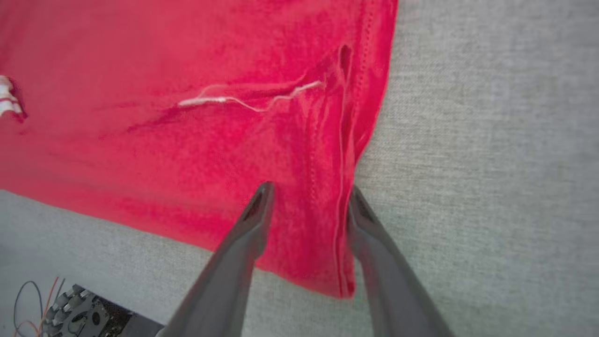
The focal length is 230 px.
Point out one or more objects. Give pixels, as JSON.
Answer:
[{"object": "loose white thread", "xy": [216, 100]}]

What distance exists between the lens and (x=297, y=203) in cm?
11.0

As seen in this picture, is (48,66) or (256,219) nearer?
(256,219)

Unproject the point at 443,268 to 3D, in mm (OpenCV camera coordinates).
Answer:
(61, 43, 95)

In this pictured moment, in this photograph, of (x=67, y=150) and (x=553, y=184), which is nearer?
(x=553, y=184)

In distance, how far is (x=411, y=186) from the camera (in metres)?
0.099

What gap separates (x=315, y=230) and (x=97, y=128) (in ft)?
0.545

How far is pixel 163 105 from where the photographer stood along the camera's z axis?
0.450ft

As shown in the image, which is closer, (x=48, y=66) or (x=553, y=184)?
(x=553, y=184)

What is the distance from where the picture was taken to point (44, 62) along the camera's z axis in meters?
0.181

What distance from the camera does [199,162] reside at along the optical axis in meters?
0.130

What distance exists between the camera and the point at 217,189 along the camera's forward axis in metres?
0.127

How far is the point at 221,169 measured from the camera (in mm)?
125

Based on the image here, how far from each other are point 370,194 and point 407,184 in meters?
0.016

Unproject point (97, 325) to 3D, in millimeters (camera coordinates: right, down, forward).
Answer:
(-366, 288, 397)

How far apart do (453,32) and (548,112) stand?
0.049 metres

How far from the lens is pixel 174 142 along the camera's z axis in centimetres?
13.6
